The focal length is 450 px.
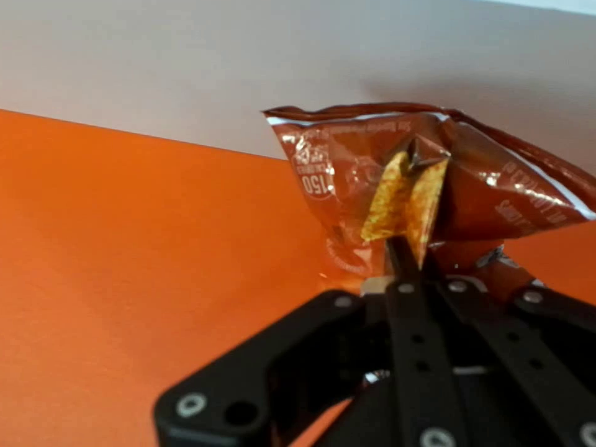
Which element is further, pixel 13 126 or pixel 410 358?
pixel 13 126

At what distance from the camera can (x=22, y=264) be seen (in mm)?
352

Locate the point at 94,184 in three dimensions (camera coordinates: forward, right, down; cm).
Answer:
(36.7, -16.0, -3.1)

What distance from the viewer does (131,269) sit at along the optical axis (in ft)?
1.128

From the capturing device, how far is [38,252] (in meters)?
0.353

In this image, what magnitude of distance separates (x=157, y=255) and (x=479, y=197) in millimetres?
264

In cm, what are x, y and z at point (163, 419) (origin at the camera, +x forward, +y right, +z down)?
(8.4, -2.4, 3.5)

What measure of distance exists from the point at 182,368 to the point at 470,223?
0.242m

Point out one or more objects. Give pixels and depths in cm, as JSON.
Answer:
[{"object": "orange packet", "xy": [408, 185], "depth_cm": 14.7}]

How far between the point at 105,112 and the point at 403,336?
1.050 ft

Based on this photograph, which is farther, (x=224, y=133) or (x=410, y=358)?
(x=224, y=133)

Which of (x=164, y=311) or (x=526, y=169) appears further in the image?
(x=164, y=311)

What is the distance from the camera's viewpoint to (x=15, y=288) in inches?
13.63

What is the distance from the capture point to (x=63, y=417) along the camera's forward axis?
315mm

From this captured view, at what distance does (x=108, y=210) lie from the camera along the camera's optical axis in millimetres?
360

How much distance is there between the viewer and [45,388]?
0.323 m

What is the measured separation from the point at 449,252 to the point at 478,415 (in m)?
0.076

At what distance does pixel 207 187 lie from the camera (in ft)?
1.176
